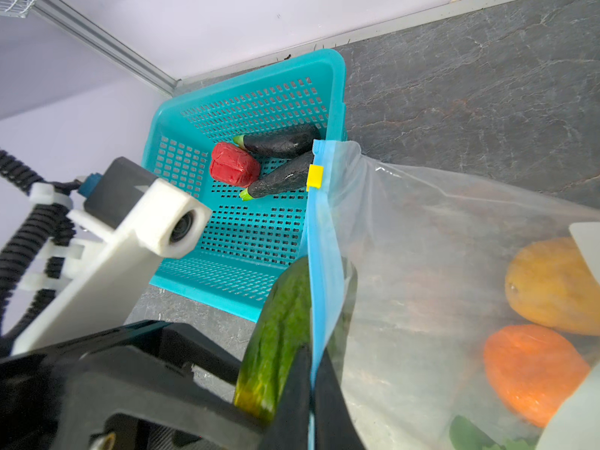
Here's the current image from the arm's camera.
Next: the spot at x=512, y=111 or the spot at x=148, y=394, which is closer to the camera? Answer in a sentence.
It looks like the spot at x=148, y=394 is nearer.
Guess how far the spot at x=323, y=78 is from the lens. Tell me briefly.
Roughly 27.2 centimeters.
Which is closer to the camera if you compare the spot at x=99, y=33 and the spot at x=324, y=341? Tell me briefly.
Looks like the spot at x=324, y=341.
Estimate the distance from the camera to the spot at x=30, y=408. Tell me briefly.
Estimated at 9.3 centimeters.
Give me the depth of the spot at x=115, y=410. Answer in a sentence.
The spot at x=115, y=410 sits about 9.1 centimeters away.
